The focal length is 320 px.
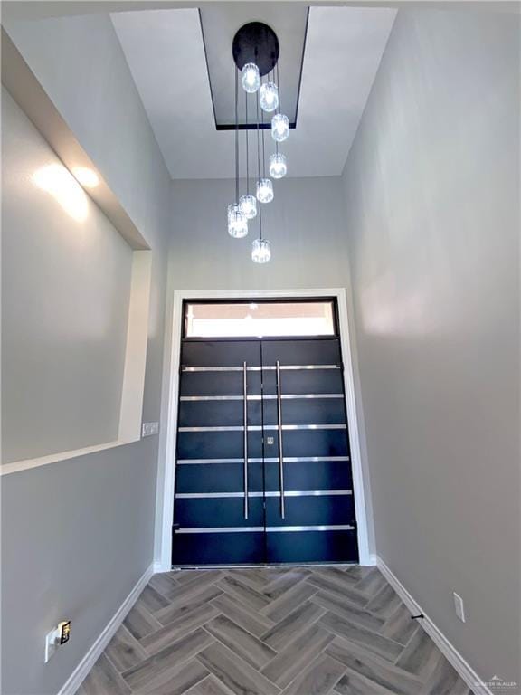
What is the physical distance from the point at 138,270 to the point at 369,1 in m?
2.30

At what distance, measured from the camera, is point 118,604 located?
6.67 ft

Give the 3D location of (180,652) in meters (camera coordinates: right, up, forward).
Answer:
(-0.44, -1.68, 1.77)

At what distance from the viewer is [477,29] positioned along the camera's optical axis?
1.36 metres

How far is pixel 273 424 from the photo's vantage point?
120 inches

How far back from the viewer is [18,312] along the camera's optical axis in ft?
4.56

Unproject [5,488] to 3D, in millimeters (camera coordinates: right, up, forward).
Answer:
(-913, -504, 1147)

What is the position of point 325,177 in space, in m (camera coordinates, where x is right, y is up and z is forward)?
(0.73, 1.91, 3.60)

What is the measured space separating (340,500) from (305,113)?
3.49 meters

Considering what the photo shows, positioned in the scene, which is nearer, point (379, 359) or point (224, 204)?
point (379, 359)

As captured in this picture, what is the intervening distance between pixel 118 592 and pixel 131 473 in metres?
0.71

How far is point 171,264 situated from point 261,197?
163cm

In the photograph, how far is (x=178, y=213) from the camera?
11.6 feet

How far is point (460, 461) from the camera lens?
1555 millimetres

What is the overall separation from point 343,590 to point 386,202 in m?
2.89

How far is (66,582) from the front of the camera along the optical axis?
59.3 inches

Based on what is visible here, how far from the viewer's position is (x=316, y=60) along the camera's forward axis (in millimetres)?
2420

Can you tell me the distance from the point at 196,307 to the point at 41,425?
6.78 feet

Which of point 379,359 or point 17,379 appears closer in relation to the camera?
point 17,379

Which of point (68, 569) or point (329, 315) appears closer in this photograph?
point (68, 569)

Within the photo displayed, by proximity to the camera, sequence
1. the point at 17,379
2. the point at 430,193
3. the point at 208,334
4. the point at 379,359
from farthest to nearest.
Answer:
the point at 208,334
the point at 379,359
the point at 430,193
the point at 17,379

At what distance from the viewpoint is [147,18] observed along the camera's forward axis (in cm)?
209

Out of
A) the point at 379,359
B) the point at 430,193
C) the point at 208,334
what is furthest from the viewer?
the point at 208,334
